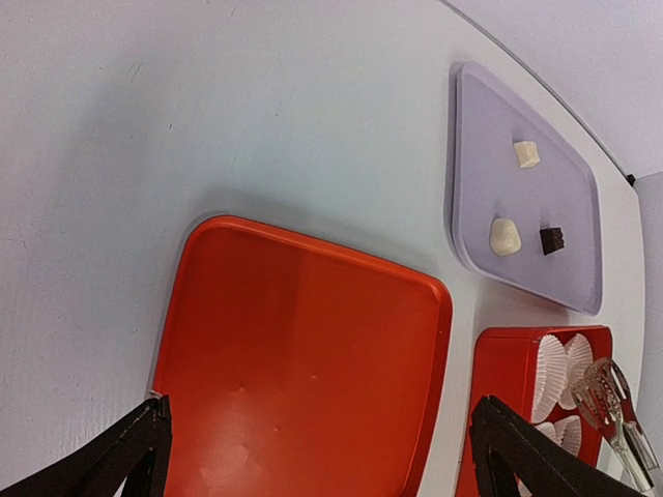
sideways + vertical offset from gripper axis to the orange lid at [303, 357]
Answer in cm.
left by 1.1 cm, down by 5.7 cm
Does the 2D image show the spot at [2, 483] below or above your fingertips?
below
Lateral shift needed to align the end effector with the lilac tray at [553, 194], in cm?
right by 27.3 cm
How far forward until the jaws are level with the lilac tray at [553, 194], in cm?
28.2 cm
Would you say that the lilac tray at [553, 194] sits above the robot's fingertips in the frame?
yes
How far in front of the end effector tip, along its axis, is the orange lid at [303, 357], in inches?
3.5 in
